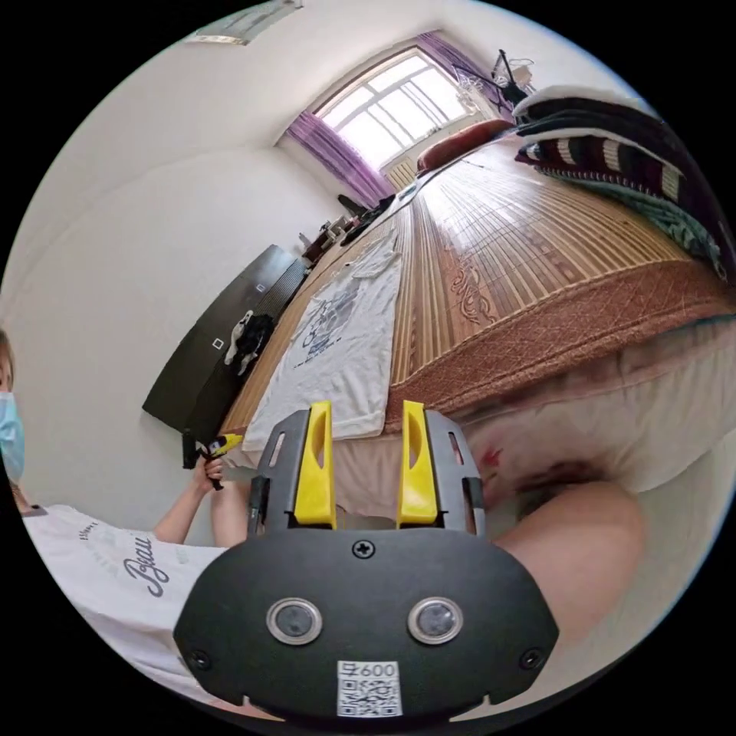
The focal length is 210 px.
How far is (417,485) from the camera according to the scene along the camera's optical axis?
0.218 feet

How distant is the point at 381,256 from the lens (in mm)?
661

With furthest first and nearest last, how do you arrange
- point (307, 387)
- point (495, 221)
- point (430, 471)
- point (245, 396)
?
point (245, 396) → point (307, 387) → point (495, 221) → point (430, 471)

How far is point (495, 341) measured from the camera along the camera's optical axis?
7.10 inches

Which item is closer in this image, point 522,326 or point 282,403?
point 522,326

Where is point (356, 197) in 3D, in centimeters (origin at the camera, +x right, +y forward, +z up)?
(-15.4, 314.1, 326.9)

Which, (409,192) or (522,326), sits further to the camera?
(409,192)

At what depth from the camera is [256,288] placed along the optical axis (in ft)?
6.06

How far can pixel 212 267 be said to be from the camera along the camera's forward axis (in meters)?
1.60

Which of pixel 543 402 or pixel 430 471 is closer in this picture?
pixel 430 471

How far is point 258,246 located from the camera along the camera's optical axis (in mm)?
2007

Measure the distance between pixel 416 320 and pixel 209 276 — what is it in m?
2.13

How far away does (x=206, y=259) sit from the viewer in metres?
1.56

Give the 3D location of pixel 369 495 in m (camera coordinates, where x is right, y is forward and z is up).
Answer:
(0.007, 0.322, -0.192)

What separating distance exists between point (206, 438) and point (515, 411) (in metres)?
1.68

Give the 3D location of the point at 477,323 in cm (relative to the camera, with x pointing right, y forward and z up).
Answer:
(12.2, 21.2, 5.8)

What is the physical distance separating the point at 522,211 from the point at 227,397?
1782 mm

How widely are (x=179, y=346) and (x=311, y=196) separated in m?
3.24

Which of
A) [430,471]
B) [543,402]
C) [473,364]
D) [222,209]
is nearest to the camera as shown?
[430,471]

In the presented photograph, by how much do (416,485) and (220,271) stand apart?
2362mm

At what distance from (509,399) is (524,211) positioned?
311 mm

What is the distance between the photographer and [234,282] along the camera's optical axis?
68.15 inches

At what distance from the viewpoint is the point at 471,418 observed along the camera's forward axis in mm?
191
